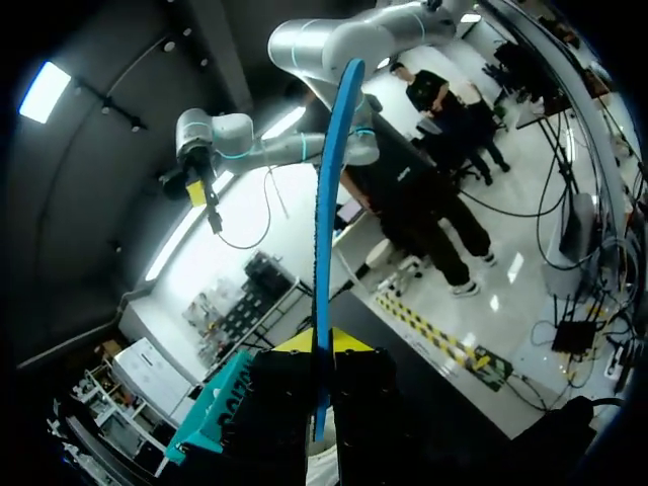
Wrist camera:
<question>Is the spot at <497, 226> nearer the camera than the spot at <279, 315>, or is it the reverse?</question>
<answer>The spot at <497, 226></answer>
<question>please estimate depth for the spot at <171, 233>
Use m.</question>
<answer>About 2.47 m</answer>
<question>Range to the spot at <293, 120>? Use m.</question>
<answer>About 2.81 m</answer>
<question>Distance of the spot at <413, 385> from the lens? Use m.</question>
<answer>About 0.24 m</answer>
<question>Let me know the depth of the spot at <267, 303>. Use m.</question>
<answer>About 2.68 m</answer>
